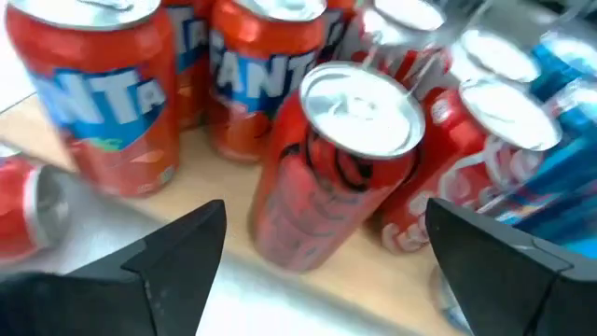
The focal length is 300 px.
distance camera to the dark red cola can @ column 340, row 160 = 5 inches
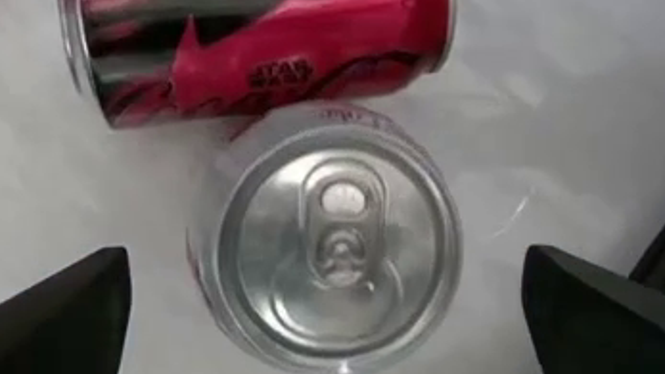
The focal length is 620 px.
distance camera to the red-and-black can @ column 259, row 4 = 7 inches
